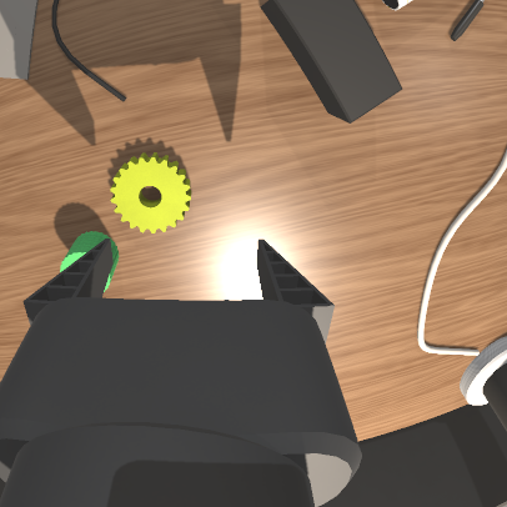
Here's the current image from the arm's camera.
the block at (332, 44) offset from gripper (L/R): 7.2 centimetres right
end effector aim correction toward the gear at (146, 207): 2.5 centimetres left; 0.2 centimetres up
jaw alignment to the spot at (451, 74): 17.4 centimetres right; 9.4 centimetres up
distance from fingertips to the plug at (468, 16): 23.4 centimetres
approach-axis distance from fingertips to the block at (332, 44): 2.4 centimetres
